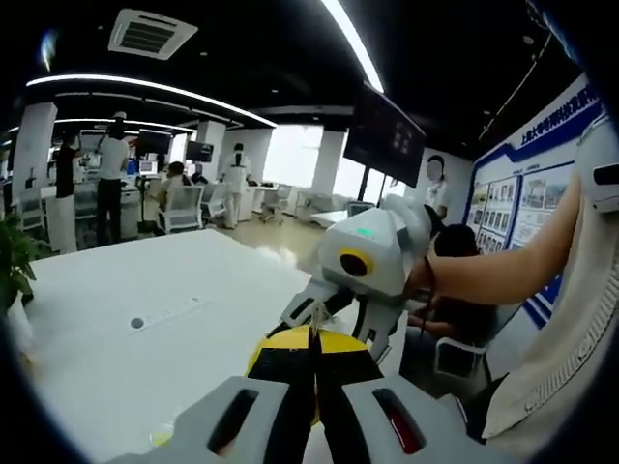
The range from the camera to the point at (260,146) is 5.76 metres.
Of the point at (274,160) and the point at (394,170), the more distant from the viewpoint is the point at (274,160).
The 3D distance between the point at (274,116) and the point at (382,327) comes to 6.07 metres.
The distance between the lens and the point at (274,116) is 5.08 metres.
